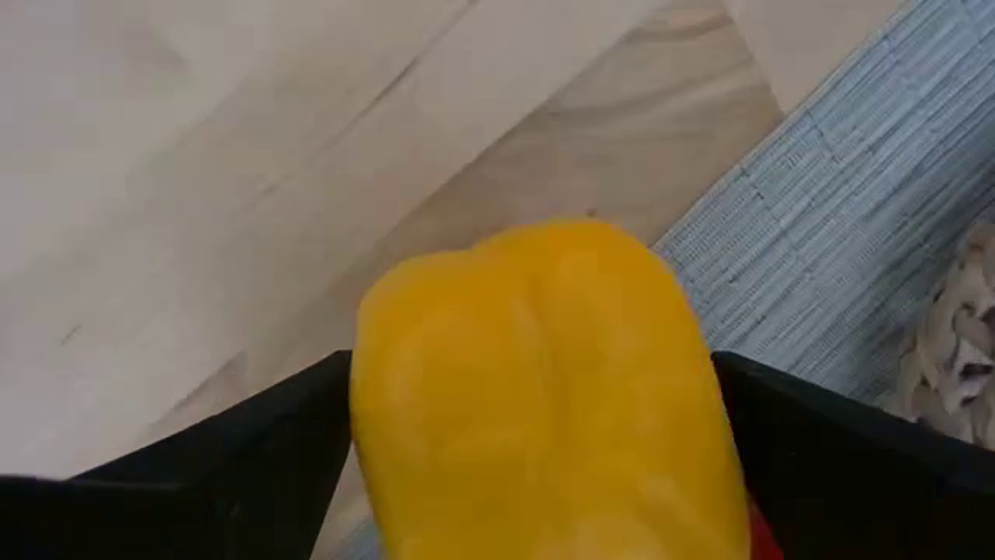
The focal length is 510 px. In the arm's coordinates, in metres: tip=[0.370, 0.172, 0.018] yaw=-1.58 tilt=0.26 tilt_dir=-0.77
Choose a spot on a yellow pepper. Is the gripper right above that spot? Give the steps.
Yellow pepper: pixel (543, 388)
Going straight down, the gripper lands at: (543, 371)
Gap right in the image ≈ -0.007 m
Gap up in the image ≈ 0.006 m, after correcting for the viewing angle (in raw pixels, the point is below the landing spot)
Image right, in the arm's axes = (cos(yaw), sin(yaw)) = (cos(-1.58), sin(-1.58)) = (-0.009, -1.000)
Image up, in the arm's axes = (-sin(yaw), cos(yaw)) = (1.000, -0.009)
Move = gap right × image right + gap up × image up = -0.007 × (-0.009, -1.000) + 0.006 × (1.000, -0.009) = (0.006, 0.007) m
Target = tip + move = (0.370, 0.172) + (0.006, 0.007) = (0.376, 0.179) m
Distance to move = √(0.006² + 0.007²) = 0.009 m
Lined up (within 0.02 m)? 0.009 < 0.02, so yes
